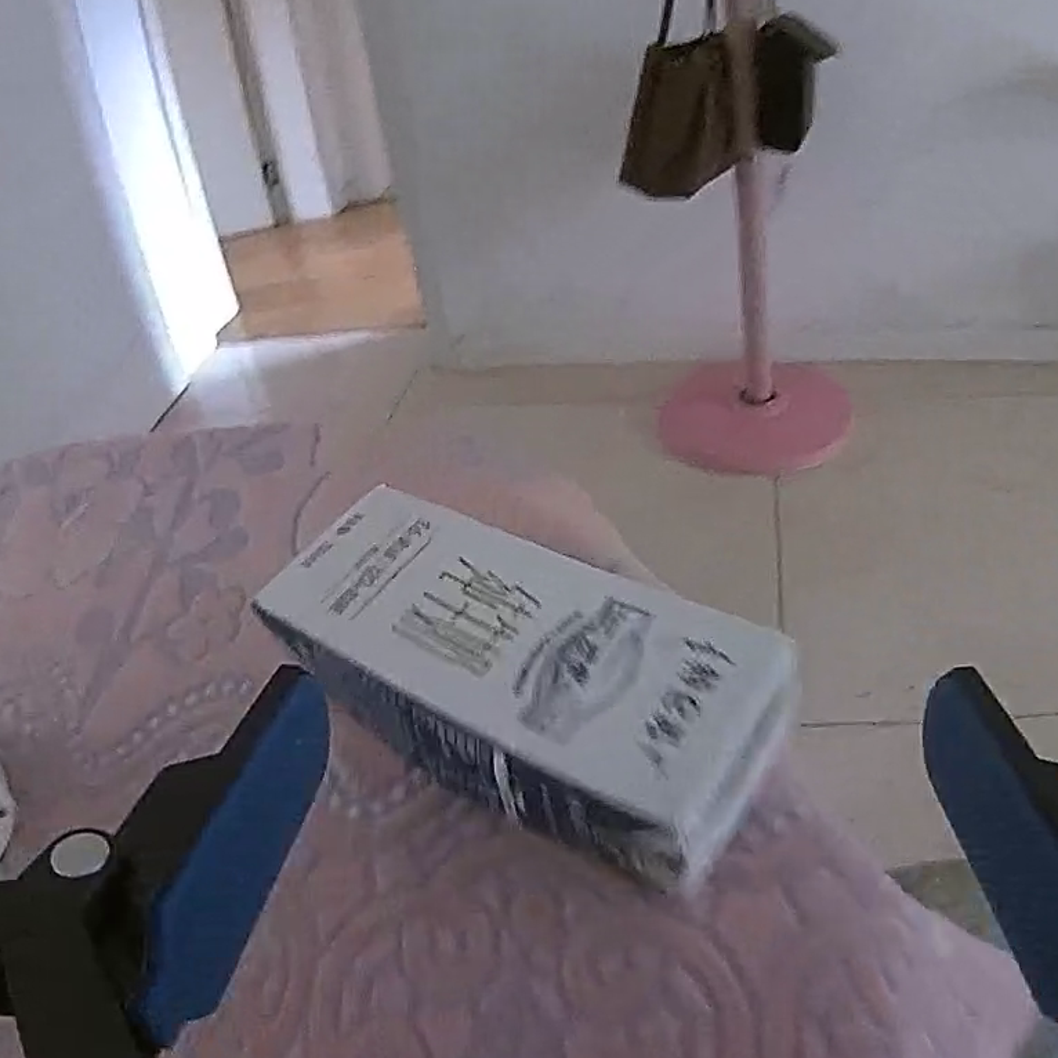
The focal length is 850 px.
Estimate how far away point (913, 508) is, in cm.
135.1
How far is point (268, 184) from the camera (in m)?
2.969
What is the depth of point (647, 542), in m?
1.367
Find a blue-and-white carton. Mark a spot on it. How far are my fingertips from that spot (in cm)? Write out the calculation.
Where the fingertips would meet: at (640, 698), depth ≈ 12.9 cm
Blue-and-white carton: at (539, 670), depth ≈ 18.3 cm
Forward = object depth - fingertip depth = 18.3 - 12.9 = 5.4 cm
Right of the fingertips ≈ -2.2 cm
Down from the fingertips ≈ 0.9 cm
Total distance = √(forward² + right² + down²) = √(5.4² + (-2.2)² + 0.9²) = 5.9 cm
